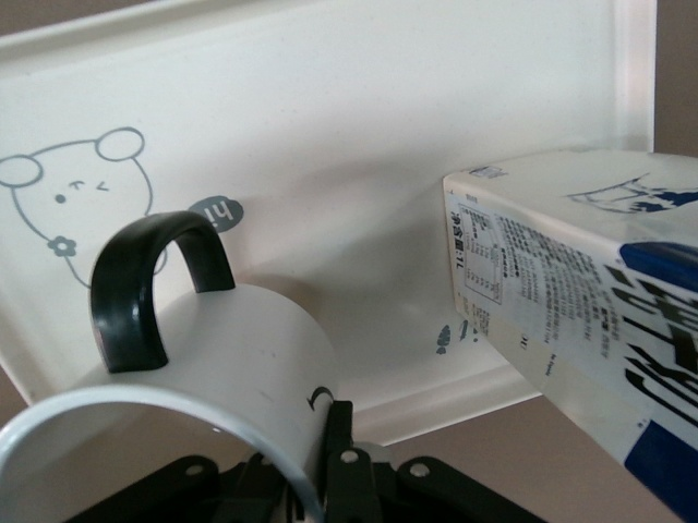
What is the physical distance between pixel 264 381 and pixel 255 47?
128 millimetres

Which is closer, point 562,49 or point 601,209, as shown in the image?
point 601,209

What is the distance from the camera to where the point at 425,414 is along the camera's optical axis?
0.235 meters

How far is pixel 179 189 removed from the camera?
17.9 centimetres

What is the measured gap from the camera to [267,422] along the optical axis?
117 millimetres

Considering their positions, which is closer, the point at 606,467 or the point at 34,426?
the point at 34,426

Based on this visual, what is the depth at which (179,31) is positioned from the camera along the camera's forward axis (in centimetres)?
16.0

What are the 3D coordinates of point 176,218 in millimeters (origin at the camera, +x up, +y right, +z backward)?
(15, -54, -128)

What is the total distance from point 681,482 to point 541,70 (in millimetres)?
163

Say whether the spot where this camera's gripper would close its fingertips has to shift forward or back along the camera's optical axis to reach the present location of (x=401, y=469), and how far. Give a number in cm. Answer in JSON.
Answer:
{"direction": "back", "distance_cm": 5.4}

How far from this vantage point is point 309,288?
20.4 centimetres

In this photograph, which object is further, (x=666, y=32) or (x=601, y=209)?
(x=666, y=32)

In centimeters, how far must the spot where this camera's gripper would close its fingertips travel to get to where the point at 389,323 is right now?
6.9

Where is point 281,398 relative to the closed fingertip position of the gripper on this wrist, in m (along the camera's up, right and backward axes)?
(0.022, -0.011, 0.036)

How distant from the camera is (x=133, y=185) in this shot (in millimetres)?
176

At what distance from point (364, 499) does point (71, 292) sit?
164 mm

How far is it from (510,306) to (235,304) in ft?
0.350

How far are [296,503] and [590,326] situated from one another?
100mm

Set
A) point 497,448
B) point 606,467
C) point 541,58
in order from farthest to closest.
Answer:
point 606,467 > point 497,448 > point 541,58

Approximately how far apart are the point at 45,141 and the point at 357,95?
126 mm

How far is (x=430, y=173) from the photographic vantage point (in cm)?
19.5

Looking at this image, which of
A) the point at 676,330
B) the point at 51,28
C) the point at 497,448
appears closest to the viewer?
the point at 676,330

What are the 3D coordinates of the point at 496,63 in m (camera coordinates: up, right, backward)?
(0.088, 0.063, -0.183)

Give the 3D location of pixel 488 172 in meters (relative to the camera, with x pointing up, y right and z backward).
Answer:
(0.040, 0.059, -0.182)

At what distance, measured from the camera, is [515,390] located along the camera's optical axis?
9.36 inches

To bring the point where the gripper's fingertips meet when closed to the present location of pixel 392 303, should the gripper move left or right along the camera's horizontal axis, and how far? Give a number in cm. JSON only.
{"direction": "right", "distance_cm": 3.0}

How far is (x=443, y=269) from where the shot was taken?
21.2 centimetres
